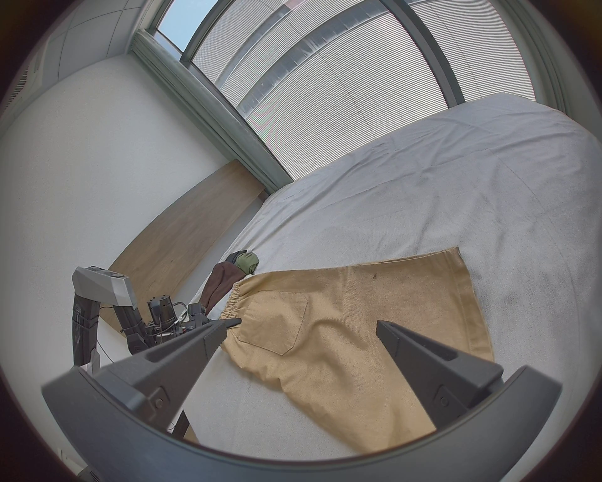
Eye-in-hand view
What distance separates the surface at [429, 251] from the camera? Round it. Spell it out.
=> twenty-two centimetres
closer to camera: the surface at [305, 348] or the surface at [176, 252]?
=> the surface at [305, 348]
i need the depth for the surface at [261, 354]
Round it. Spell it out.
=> twenty-six centimetres
